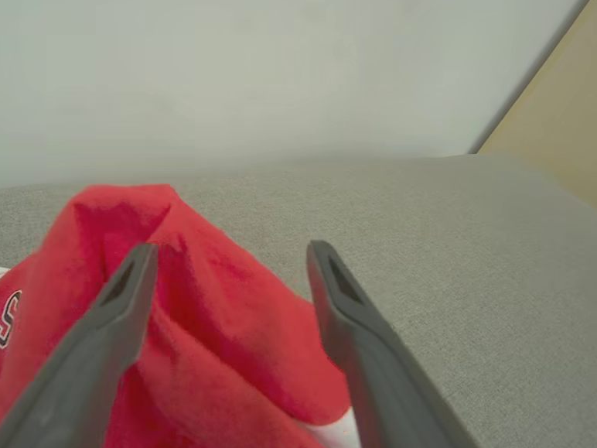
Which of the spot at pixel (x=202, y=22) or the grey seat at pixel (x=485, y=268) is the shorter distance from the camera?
the grey seat at pixel (x=485, y=268)
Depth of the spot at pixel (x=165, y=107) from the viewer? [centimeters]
approx. 48.6 cm
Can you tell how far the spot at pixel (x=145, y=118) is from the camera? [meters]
approx. 0.481 m
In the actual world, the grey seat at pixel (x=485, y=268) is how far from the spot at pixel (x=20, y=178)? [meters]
approx. 0.508 m
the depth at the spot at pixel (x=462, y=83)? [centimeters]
approx. 81.6 cm
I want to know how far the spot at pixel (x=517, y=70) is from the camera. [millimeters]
approx. 878 mm
